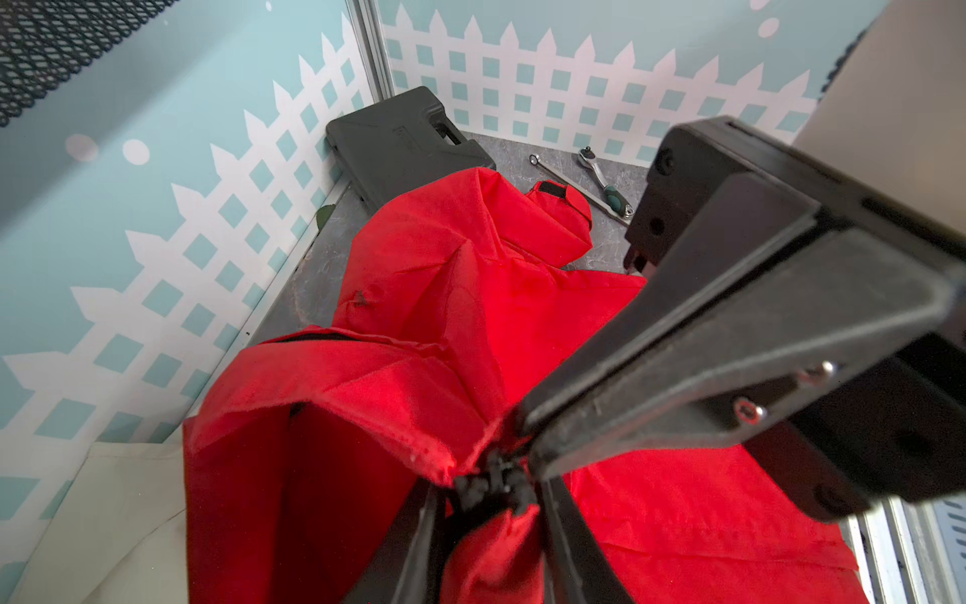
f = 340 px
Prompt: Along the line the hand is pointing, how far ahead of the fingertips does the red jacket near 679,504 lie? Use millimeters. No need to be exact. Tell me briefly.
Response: Roughly 148 mm.

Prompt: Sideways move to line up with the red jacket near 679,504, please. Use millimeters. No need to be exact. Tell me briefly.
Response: Probably 191 mm right.

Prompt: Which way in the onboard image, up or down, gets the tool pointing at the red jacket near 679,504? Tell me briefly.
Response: Direction: down.

